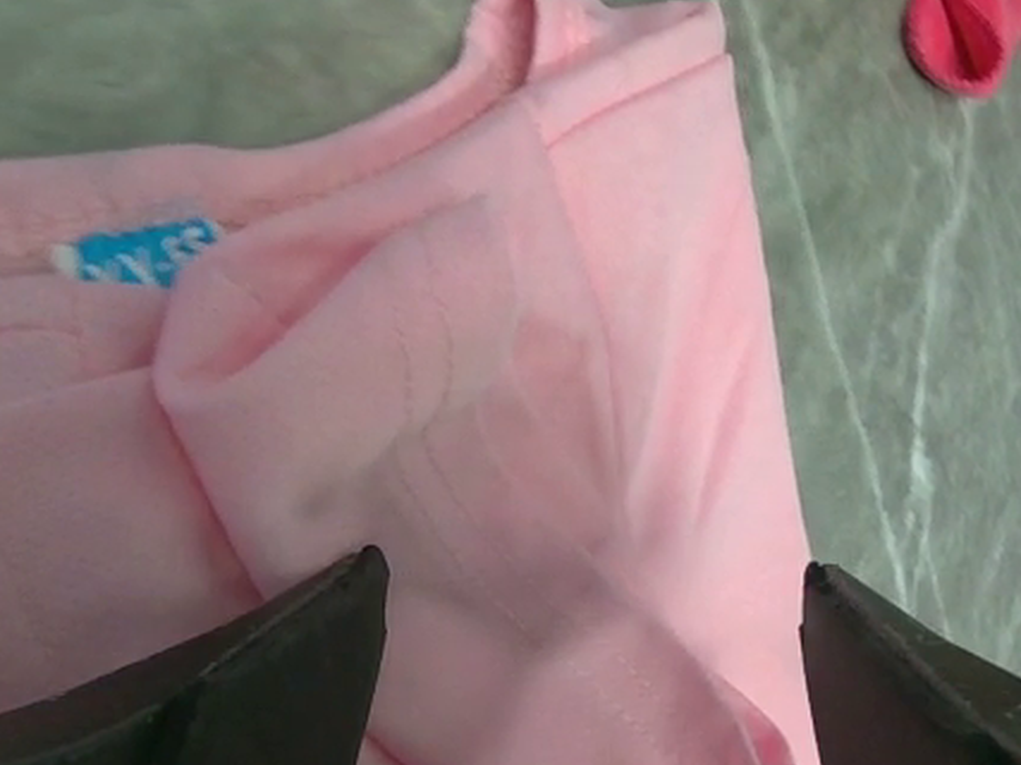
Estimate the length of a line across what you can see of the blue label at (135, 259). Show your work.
True size ≈ 1.8 cm
Edges: (63, 271), (202, 249)
Size in the image = sqrt((202 - 63)^2 + (271 - 249)^2) = 141 px
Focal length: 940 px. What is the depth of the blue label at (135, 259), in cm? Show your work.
Distance = focal length * true size / size in the image = 940 * 1.8 / 141 = 12.0 cm
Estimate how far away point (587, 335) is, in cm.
18.3
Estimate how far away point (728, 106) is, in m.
0.219
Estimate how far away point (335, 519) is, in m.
0.144
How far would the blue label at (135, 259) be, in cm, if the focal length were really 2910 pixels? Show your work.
Distance = focal length * true size / size in the image = 2910 * 1.8 / 141 = 37.1 cm
